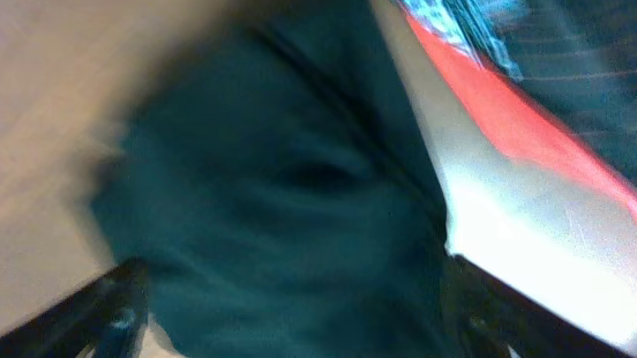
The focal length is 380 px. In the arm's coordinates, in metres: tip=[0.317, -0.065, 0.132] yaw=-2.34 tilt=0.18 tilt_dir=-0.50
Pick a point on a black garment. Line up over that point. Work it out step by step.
Black garment: at (270, 198)
Going straight down, the gripper lands at: (304, 148)
Offset right in the picture ≈ -0.020 m
Offset up in the picture ≈ -0.032 m
Picture right, in the arm's axes = (cos(yaw), sin(yaw)) = (cos(-2.34), sin(-2.34)) = (-0.696, -0.718)
Picture up, in the arm's axes = (-sin(yaw), cos(yaw)) = (0.718, -0.696)
Move = offset right × picture right + offset up × picture up = -0.020 × (-0.696, -0.718) + (-0.032) × (0.718, -0.696) = (-0.009, 0.037) m
Goal = tip + move = (0.317, -0.065) + (-0.009, 0.037) = (0.308, -0.028) m
Length of the move = √((-0.009)² + 0.037²) = 0.038 m
Lined up before the move (within 0.02 m)? 0.038 ≥ 0.02, so no
